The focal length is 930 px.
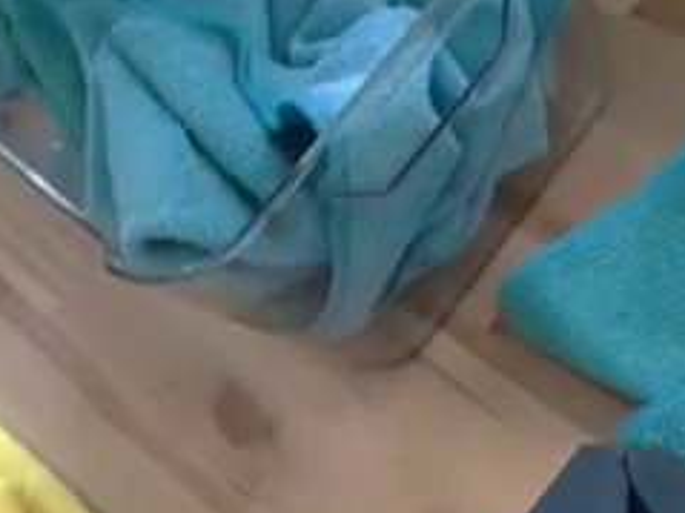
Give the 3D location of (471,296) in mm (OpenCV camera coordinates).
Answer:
(44, 14, 316)

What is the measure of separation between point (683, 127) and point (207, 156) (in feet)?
0.503

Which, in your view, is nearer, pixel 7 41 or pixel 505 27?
pixel 505 27

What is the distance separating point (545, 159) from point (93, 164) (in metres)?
0.145

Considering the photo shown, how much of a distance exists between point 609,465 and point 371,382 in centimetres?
23.0

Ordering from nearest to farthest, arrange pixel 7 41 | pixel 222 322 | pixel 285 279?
pixel 285 279, pixel 222 322, pixel 7 41

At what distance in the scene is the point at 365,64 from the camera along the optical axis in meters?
0.255

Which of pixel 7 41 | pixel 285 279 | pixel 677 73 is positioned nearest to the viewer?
pixel 285 279

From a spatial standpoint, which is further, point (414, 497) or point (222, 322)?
point (222, 322)

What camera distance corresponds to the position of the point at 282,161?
0.277m

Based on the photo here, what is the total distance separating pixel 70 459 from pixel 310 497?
0.352 feet

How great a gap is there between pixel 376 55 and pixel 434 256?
0.069m

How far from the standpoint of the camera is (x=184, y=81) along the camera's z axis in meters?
0.289

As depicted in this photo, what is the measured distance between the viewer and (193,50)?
29.7 centimetres

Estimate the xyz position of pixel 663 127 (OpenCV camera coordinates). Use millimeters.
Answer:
(109, -44, 306)

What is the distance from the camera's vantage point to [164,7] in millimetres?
310

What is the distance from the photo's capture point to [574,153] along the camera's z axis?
0.319 m

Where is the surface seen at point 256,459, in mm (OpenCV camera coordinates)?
(-29, 71, 331)

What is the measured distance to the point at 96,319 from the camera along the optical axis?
1.301 feet

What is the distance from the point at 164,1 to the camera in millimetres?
311

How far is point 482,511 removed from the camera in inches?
11.07

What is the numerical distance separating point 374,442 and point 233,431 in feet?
0.186

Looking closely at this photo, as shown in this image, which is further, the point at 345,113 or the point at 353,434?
the point at 353,434
